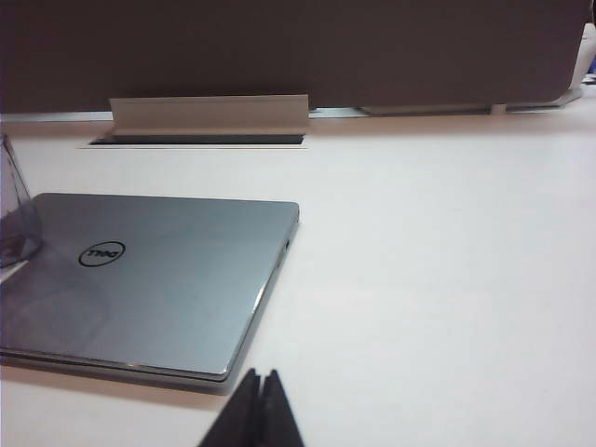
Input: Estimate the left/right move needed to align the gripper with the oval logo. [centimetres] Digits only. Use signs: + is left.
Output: 18.1
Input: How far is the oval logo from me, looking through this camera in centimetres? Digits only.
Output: 39.1
